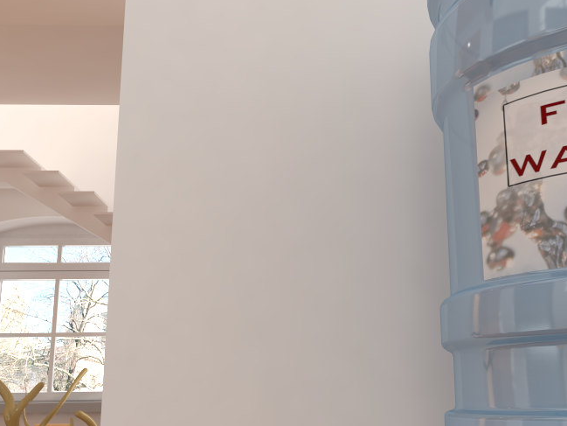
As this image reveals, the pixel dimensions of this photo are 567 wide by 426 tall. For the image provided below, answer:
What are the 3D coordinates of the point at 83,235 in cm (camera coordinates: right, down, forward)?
(-198, 22, 790)

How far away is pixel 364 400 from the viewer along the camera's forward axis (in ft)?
2.97

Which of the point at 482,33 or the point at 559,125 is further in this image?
the point at 482,33

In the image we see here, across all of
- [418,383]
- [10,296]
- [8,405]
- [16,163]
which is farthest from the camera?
[10,296]

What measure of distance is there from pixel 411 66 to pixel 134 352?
496 millimetres

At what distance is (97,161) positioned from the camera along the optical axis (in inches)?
303

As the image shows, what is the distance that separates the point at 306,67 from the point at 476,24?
0.39 metres

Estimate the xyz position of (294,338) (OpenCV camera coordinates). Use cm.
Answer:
(1, 15, 93)

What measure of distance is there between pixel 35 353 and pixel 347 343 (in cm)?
910

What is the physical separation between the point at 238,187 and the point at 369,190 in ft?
0.53

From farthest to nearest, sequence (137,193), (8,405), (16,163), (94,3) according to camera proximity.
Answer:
1. (16,163)
2. (94,3)
3. (8,405)
4. (137,193)

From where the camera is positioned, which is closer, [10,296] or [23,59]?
[23,59]

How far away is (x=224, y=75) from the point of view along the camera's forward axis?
1003 mm

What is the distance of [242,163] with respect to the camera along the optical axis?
3.20 ft

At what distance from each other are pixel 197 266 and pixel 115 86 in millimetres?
5421

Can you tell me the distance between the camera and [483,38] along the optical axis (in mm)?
629

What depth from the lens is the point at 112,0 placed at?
3984 mm

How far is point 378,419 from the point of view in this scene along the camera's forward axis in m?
0.90

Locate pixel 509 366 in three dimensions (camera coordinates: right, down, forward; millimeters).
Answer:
(171, 116, 576)

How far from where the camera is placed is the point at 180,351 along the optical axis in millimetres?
926

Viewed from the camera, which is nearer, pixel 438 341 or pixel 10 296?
pixel 438 341

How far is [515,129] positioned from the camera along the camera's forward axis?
23.6 inches

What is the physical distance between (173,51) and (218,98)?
0.29 feet
